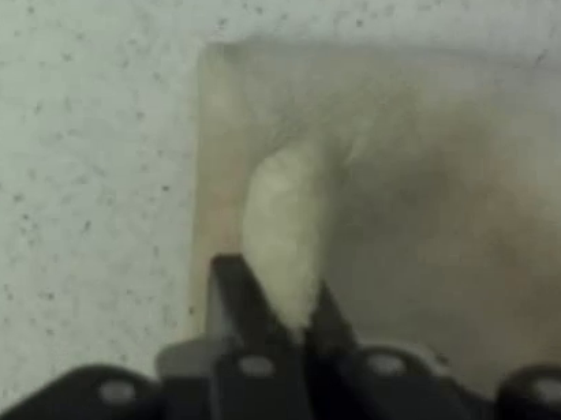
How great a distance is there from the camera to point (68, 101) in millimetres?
241

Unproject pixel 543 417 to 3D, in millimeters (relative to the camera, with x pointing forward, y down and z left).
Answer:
(125, 24, -29)

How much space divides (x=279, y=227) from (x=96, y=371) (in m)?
0.070

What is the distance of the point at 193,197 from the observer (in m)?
0.249

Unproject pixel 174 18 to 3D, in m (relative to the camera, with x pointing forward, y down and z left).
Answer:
(0.241, -0.046, 0.026)

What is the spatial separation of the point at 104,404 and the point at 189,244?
136 millimetres

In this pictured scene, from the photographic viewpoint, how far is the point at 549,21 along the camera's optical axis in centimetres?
25.5

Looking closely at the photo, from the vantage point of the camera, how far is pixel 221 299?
0.508 feet

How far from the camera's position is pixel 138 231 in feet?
0.816

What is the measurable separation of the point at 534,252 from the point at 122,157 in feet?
0.328

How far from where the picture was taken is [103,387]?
0.388 feet

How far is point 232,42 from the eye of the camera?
245 mm

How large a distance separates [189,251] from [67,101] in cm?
4.8

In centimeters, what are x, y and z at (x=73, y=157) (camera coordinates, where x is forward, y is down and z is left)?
(24.3, -1.3, 5.1)

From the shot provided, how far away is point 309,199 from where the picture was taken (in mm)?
194

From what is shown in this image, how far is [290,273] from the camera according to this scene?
6.30 inches
